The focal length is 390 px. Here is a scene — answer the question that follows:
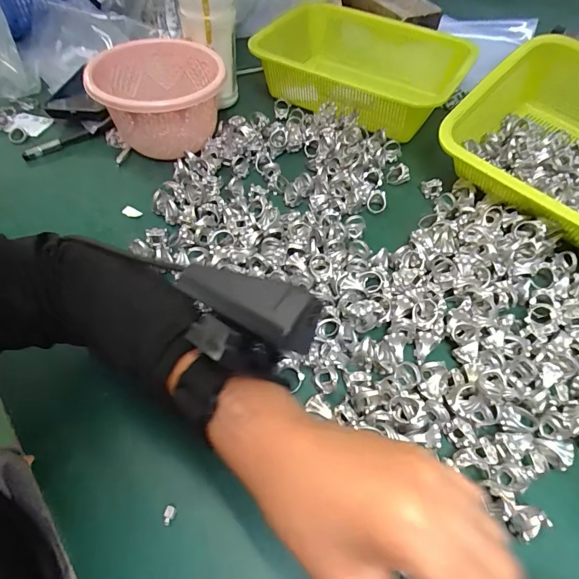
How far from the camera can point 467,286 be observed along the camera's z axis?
0.358 metres

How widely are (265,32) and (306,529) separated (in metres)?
0.585

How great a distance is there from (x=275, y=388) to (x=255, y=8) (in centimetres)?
70.6

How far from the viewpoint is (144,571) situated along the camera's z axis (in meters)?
0.240

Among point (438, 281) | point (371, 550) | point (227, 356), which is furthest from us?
point (438, 281)

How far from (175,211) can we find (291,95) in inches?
12.10

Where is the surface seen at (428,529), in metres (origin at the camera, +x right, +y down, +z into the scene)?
(0.043, 0.075, 0.122)

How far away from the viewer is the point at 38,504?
360mm

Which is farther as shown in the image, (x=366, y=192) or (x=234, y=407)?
(x=366, y=192)

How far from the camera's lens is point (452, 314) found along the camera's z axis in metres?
0.333

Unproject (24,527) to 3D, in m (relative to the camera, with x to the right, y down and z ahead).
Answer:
(-0.231, 0.208, 0.342)

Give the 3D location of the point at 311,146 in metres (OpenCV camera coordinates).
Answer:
(0.028, -0.179, 0.493)

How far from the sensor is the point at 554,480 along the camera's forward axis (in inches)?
11.06

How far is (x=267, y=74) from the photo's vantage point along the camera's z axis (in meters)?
0.534

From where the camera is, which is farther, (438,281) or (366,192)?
(366,192)

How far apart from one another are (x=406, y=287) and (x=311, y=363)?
0.116m

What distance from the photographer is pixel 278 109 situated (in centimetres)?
53.3

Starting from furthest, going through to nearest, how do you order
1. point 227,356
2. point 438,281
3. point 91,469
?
1. point 438,281
2. point 91,469
3. point 227,356

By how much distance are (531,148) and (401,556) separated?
0.453m

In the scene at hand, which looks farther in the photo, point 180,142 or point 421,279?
point 180,142

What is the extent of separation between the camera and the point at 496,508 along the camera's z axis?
0.259 meters

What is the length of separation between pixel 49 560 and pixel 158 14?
2.275 feet

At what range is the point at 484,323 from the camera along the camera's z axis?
33.6 cm
